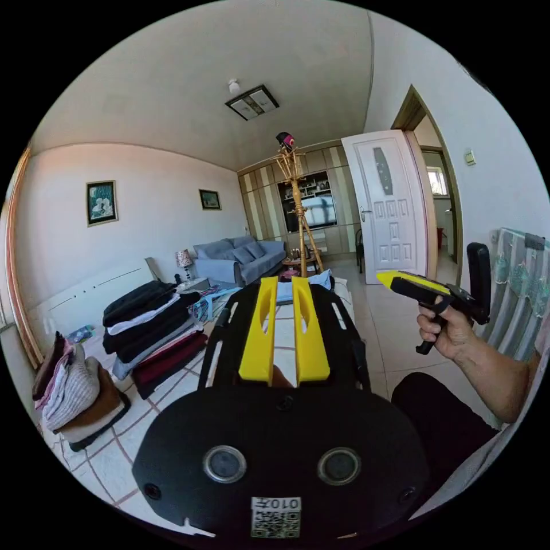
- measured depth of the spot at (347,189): 3.62 m
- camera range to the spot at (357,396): 0.05 m
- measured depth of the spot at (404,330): 1.28 m
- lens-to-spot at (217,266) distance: 2.66 m
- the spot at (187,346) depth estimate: 0.61 m
